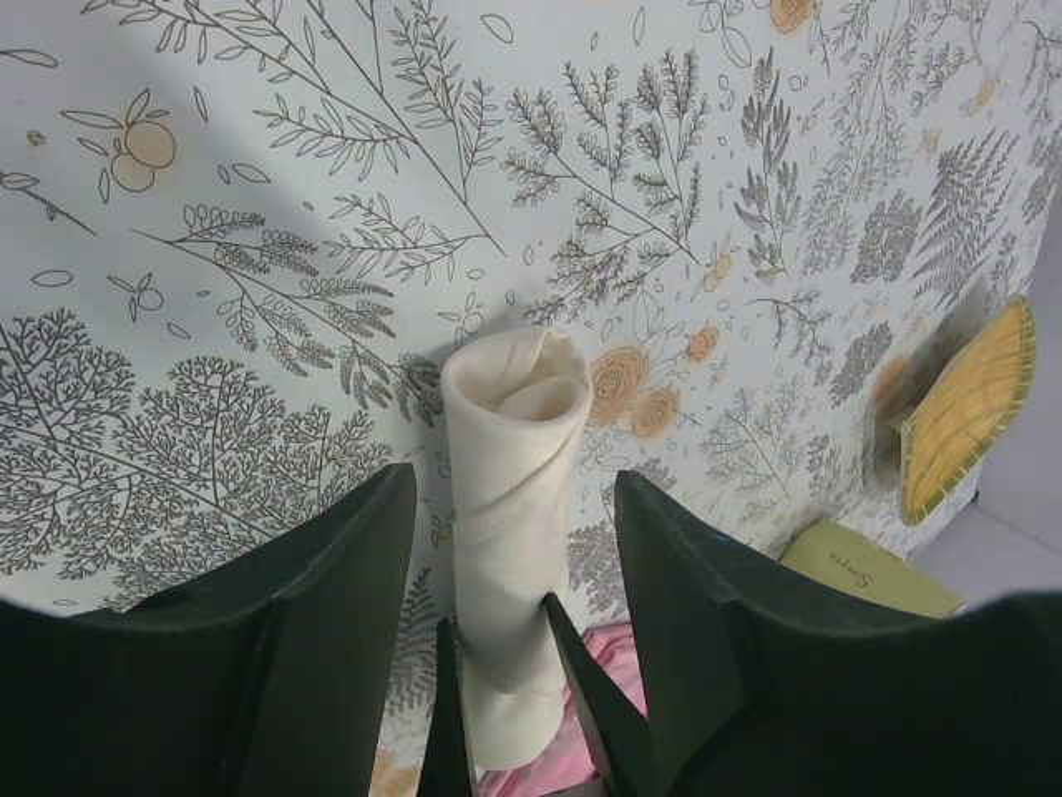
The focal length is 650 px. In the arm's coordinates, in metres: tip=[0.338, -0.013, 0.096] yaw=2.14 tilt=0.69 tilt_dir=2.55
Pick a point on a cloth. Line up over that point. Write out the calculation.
Cloth: at (515, 386)
Going straight down, the gripper lands at: (363, 345)
Gap right in the image ~ 0.050 m
Gap up in the image ~ -0.030 m
Image right, in the arm's axes = (cos(yaw), sin(yaw)) = (cos(2.14), sin(2.14)) = (-0.539, 0.842)
Image up, in the arm's axes = (-sin(yaw), cos(yaw)) = (-0.842, -0.539)
Move = gap right * image right + gap up * image up = 0.050 * (-0.539, 0.842) + (-0.030) * (-0.842, -0.539) = (-0.002, 0.058) m
New position = tip + move = (0.338, -0.013) + (-0.002, 0.058) = (0.336, 0.045) m
Length of the move = sqrt((-0.002)**2 + 0.058**2) = 0.058 m
Lined up before the move (within 0.02 m)? 0.058 >= 0.02, so no
